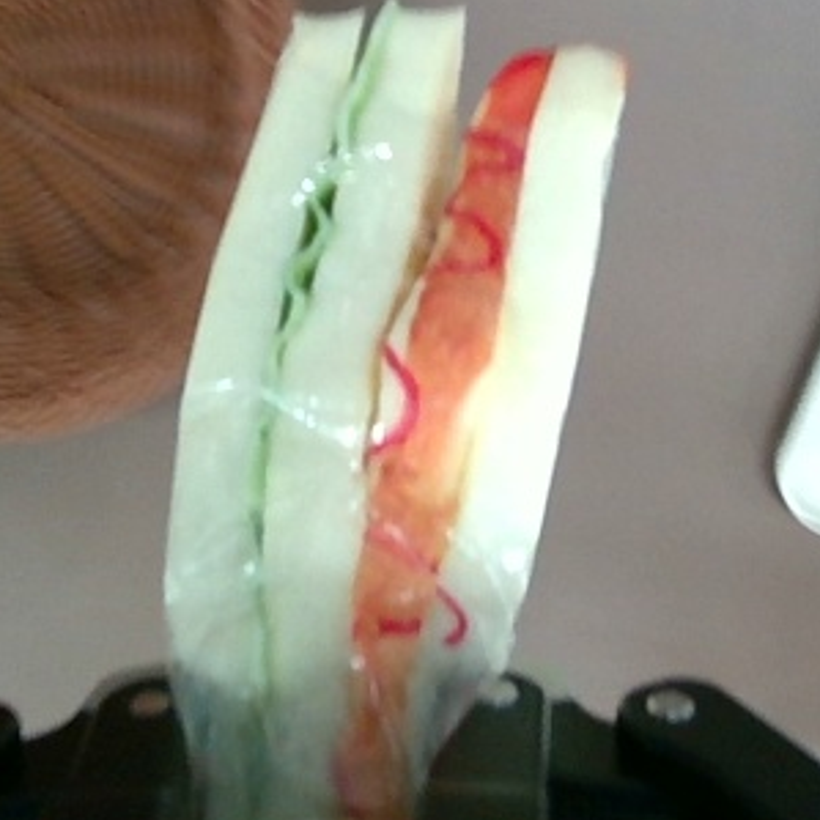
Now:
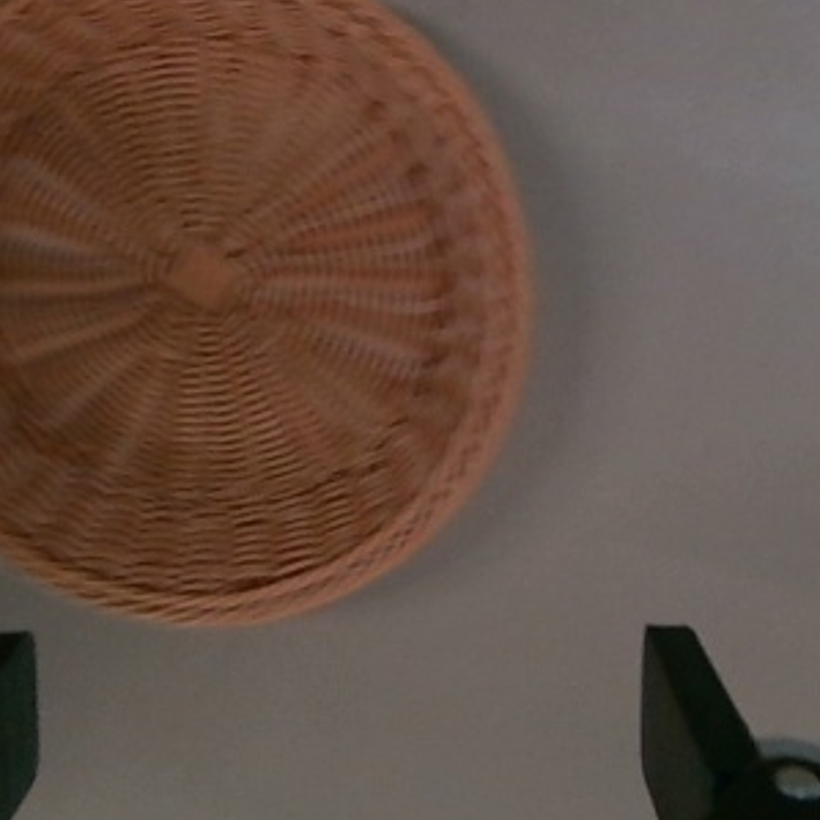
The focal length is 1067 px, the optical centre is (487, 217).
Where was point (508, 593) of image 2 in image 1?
hidden
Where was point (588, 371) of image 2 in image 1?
hidden
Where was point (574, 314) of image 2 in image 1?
hidden
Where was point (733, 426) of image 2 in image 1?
hidden
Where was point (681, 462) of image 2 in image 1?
hidden
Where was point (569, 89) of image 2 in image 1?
out of view
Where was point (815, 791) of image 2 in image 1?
on the gripper
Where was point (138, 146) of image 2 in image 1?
out of view
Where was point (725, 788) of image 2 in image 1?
on the gripper
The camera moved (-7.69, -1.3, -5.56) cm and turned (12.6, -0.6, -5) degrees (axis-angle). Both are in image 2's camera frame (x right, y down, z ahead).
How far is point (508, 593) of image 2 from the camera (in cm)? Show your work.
Same point in image 1: hidden, so can't triangulate
Depth: about 50.4 cm
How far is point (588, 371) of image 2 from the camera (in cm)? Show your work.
Same point in image 1: hidden, so can't triangulate
Depth: about 49.3 cm
